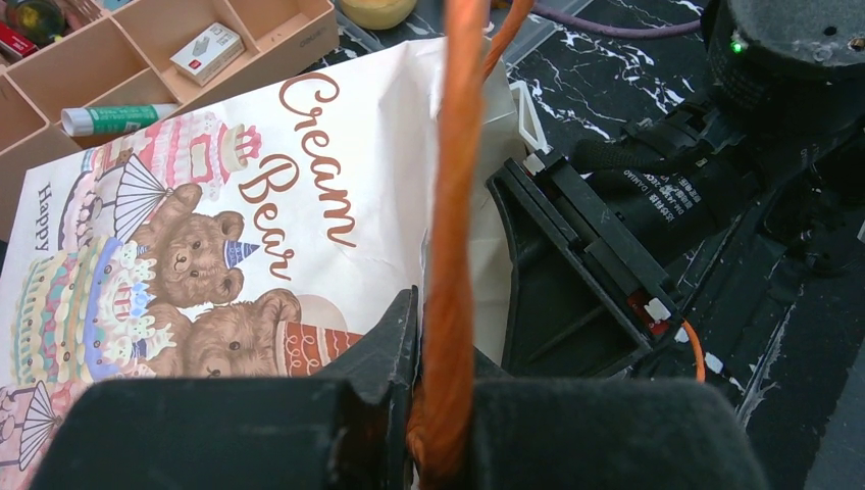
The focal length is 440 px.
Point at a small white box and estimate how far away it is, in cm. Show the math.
Pixel: (214, 48)
Endpoints: (183, 75), (234, 32)
Apparent span = √((234 - 183)² + (75 - 32)²) = 67 px
True span ≈ 5.9 cm
Depth = focal length · true span / apparent span = 440 · 5.9 / 67 = 38.7 cm
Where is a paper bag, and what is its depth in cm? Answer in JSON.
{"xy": [217, 242], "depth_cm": 19.2}
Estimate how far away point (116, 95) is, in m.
0.335
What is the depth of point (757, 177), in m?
0.184
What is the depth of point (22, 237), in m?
0.227
